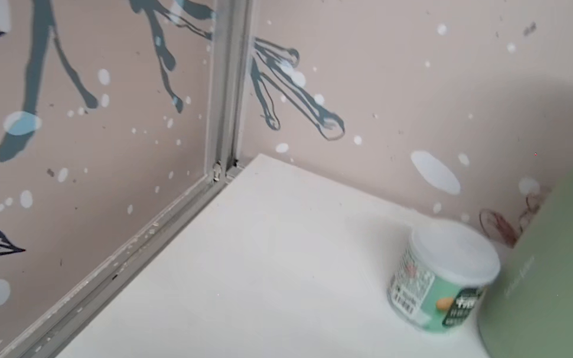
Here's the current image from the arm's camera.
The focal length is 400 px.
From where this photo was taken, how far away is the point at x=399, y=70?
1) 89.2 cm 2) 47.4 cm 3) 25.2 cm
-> 2)
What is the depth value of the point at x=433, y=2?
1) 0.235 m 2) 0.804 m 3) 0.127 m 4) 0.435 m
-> 4)
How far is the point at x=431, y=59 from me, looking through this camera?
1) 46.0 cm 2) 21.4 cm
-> 1)
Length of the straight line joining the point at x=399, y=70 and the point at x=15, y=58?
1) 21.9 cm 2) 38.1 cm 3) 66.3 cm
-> 2)
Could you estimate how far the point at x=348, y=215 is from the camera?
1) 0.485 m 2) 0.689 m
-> 1)
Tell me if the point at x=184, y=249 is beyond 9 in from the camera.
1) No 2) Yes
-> 2)
